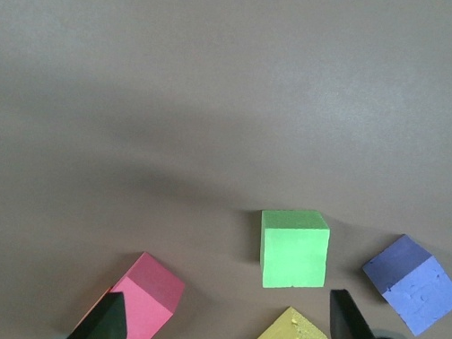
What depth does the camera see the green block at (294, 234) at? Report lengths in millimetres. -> Around 319mm.
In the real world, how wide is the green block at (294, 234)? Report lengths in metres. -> Around 0.060m.
